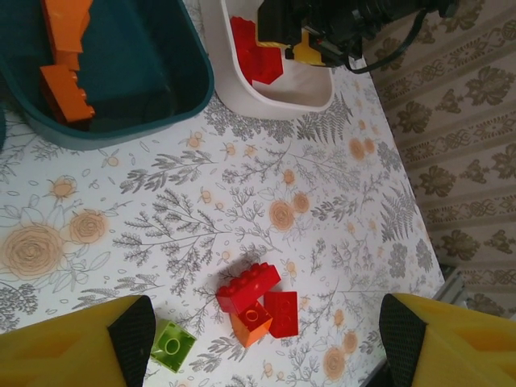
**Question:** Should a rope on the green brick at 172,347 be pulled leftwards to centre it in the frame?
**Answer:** no

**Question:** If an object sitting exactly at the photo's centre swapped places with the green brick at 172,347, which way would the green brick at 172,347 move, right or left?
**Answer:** right

